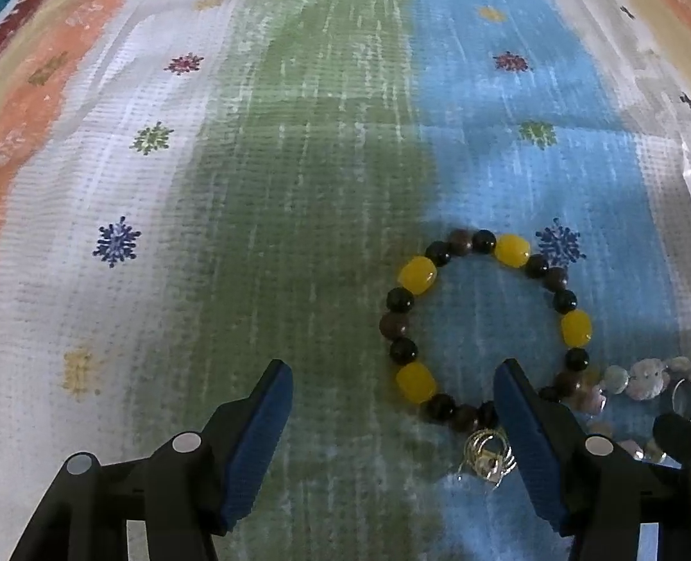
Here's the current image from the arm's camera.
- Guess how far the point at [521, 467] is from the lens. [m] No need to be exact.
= 0.08
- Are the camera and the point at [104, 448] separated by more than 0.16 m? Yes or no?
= no
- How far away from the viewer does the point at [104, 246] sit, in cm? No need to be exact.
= 15
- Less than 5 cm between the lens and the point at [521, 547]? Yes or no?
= no
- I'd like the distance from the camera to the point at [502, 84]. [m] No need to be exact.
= 0.18
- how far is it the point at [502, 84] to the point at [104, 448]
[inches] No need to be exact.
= 10
